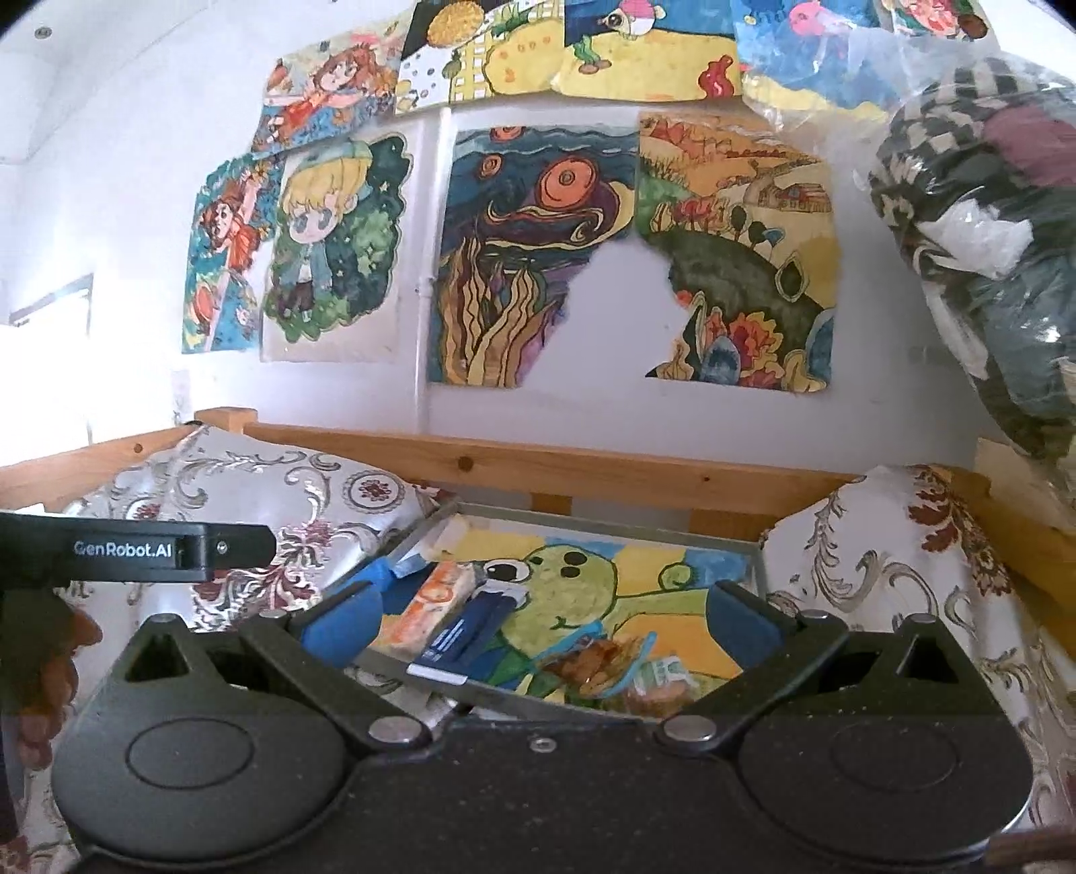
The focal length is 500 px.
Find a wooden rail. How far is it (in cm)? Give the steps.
Pixel: (539, 464)
Edge pixels: (543, 508), (549, 446)
Apparent size = √((549 - 543)² + (508 - 446)²) = 62 px
Physical size ≈ 7.3 cm
Depth = focal length × physical size / apparent size = 500 × 7.3 / 62 = 58.9 cm
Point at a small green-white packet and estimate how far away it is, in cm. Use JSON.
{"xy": [663, 673], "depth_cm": 32.5}
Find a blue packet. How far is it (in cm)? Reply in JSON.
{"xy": [471, 629], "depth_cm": 38.7}
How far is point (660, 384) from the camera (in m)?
0.602
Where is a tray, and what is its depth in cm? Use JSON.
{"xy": [752, 564], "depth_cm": 46.8}
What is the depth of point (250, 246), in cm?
69.2
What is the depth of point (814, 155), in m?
0.496
